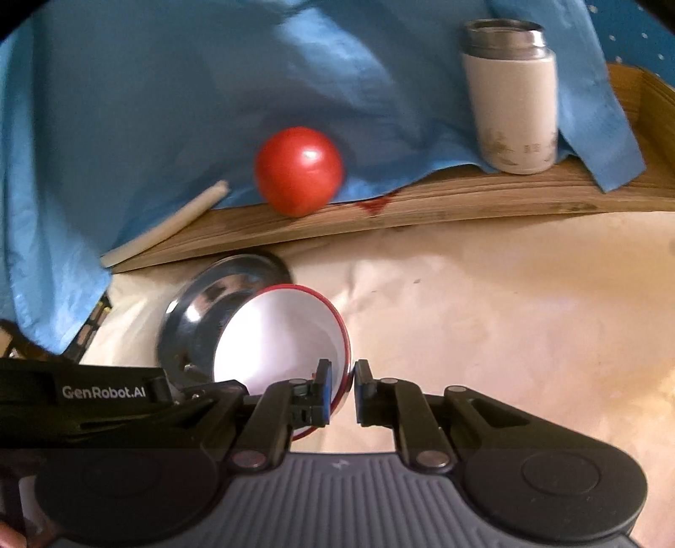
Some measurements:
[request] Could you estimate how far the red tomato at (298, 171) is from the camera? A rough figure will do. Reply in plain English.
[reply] I'd estimate 191mm.
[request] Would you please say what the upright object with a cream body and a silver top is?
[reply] It is a tumbler or insulated flask.
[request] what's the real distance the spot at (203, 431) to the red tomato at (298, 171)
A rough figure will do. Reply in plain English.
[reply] It's about 168mm.
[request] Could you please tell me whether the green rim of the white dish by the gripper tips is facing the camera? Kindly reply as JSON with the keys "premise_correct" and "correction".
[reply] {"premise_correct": false, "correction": "The rim of the white dish is red, not green."}
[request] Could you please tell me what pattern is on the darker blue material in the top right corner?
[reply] Small pale dots
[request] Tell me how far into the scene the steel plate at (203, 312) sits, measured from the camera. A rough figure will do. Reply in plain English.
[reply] Close to 301mm.
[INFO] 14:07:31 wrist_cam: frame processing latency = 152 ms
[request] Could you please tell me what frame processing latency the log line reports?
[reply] 152 ms
